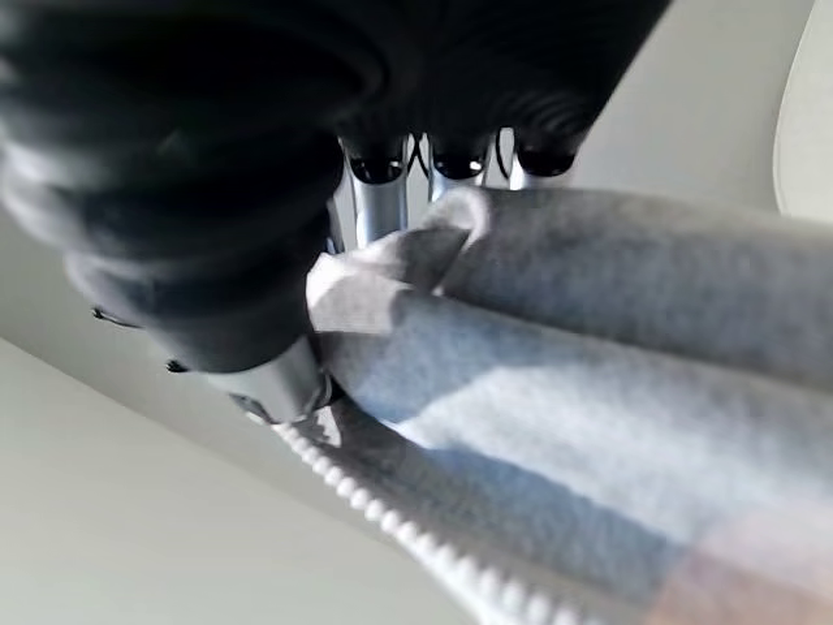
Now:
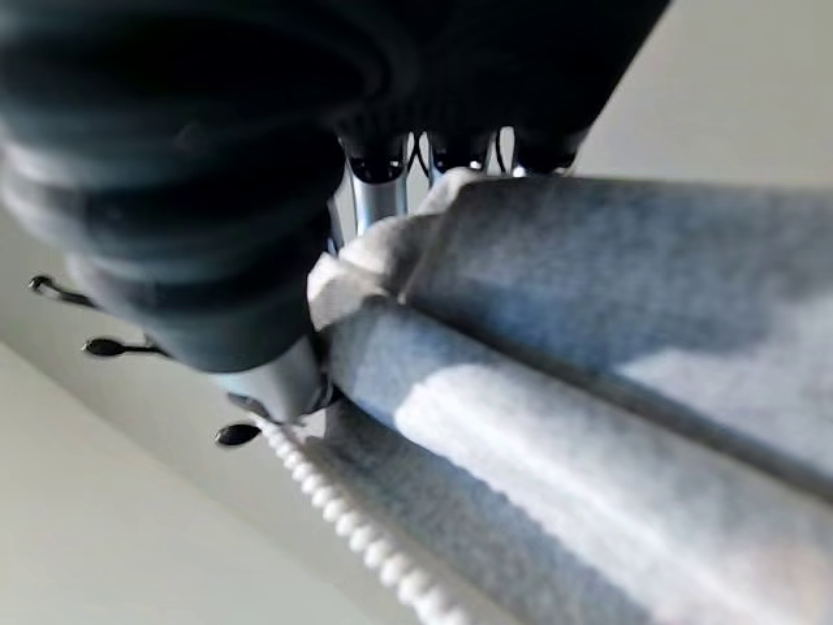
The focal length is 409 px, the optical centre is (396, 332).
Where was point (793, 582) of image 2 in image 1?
out of view
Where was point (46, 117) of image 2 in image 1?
on the gripper
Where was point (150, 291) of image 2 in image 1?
on the gripper
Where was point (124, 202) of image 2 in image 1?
on the gripper
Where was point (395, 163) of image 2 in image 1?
on the gripper
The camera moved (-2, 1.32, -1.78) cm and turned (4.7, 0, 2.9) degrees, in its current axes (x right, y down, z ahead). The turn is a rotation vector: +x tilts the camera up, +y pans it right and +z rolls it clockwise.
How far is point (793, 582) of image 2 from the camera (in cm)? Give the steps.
Same point in image 1: out of view, so can't triangulate
Depth ≈ 5.1 cm
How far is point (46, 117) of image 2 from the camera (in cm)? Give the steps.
Same point in image 1: it moves with the camera, so can't triangulate
Depth ≈ 4.2 cm
